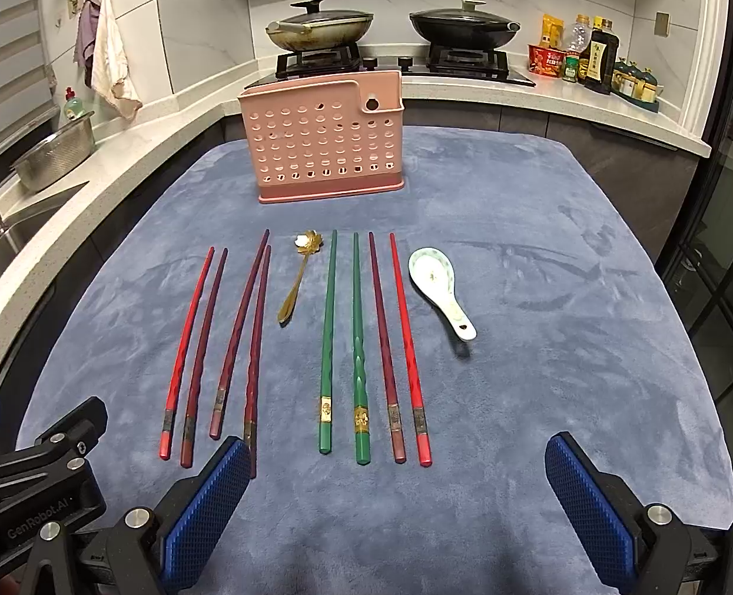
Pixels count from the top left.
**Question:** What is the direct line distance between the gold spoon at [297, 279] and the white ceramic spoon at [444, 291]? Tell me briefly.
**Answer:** Approximately 136mm.

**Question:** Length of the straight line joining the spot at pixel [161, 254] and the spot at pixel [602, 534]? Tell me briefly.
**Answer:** About 479mm apart.

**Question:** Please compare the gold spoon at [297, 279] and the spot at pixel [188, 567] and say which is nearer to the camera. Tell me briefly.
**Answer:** the spot at pixel [188, 567]

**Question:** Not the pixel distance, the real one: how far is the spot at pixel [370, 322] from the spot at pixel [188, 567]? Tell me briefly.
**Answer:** They're about 244mm apart.

